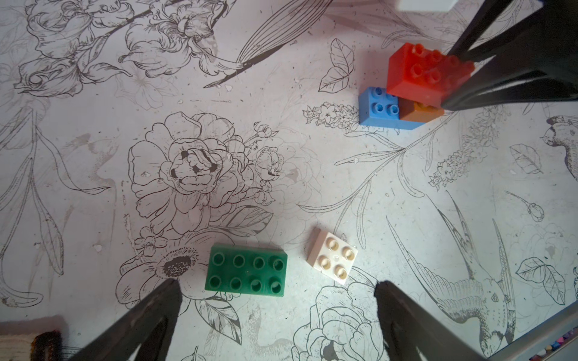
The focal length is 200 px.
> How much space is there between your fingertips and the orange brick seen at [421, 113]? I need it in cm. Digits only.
19.7
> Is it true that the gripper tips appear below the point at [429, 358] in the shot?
No.
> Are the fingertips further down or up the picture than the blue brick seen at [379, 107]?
Down.
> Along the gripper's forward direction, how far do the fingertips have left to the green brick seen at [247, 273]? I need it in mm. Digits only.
52
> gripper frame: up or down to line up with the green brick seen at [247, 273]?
down
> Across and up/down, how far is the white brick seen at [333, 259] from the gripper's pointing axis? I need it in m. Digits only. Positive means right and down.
(0.047, 0.052)
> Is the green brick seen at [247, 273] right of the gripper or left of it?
left
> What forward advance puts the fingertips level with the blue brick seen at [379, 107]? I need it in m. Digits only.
0.148
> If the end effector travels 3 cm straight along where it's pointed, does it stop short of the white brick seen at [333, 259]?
Yes.
